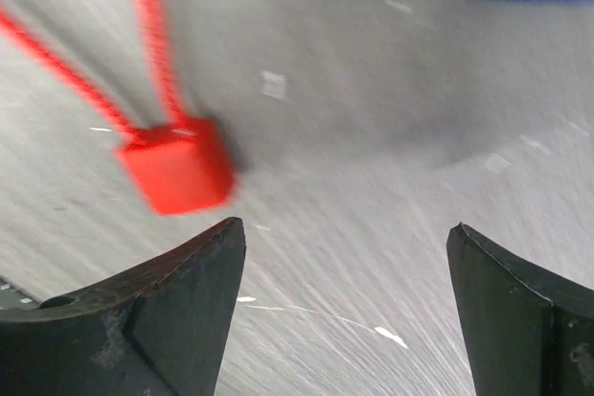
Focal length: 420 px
Lateral offset direction of the small red plastic padlock at pixel [177, 165] relative to the TCP: left or right?
A. left
B. right

A.

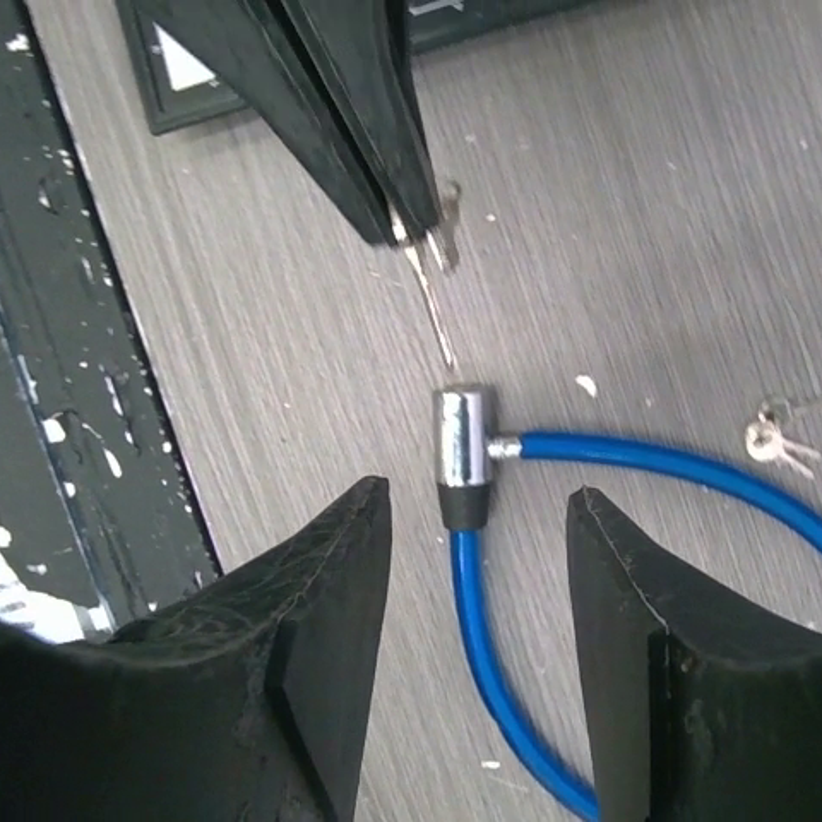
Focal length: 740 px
Lateral offset direction of the key at pixel [773, 449] relative to the TCP: left or right?
A. right
B. left

A.

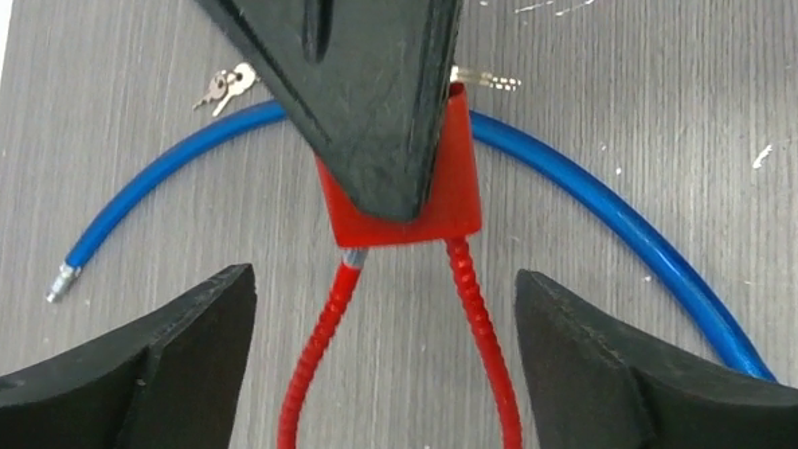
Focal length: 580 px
Lateral offset direction of the small red lock relative to the TCP: left or right?
A. left
B. right

B.

